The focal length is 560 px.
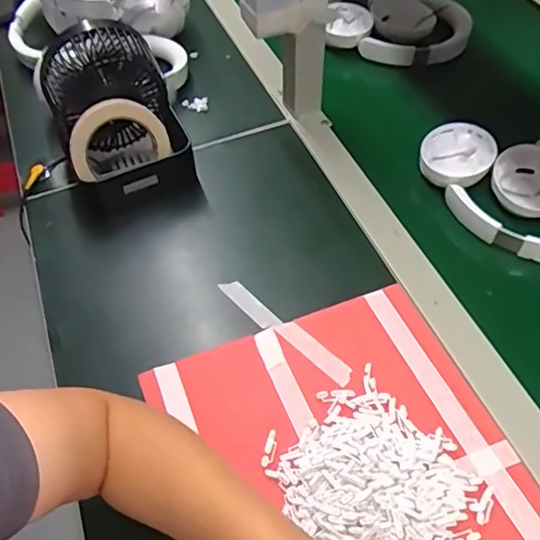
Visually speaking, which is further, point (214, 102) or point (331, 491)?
point (214, 102)

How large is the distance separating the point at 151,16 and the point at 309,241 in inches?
16.51

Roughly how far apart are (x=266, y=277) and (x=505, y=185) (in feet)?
0.933

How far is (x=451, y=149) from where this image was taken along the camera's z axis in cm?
67.4

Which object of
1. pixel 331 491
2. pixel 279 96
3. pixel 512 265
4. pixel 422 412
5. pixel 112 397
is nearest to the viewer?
pixel 112 397

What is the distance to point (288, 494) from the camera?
0.425 meters

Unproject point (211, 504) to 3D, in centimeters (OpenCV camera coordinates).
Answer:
(-3.5, 14.2, 32.7)

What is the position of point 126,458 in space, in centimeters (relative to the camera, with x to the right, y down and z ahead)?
(-9.4, 12.4, 35.2)

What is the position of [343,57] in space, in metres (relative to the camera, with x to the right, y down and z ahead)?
(0.101, -0.294, 0.810)

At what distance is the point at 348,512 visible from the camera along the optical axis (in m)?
0.407

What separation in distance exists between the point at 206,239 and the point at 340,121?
1.108 ft

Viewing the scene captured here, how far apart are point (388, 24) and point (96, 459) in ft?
2.461

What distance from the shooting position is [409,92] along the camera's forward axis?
82.8 cm

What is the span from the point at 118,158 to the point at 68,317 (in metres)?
0.223

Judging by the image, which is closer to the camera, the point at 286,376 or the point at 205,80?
the point at 286,376

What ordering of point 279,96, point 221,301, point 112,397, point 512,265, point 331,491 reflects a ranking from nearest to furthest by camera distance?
point 112,397, point 331,491, point 221,301, point 512,265, point 279,96

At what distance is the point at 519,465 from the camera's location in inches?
17.49

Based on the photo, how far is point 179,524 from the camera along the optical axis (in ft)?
1.103

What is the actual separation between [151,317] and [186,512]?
0.251 m

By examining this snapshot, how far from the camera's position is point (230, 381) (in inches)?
19.53

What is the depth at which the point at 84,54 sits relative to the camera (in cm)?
59.5

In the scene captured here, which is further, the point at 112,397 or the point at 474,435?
the point at 474,435

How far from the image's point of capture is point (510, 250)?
0.593m
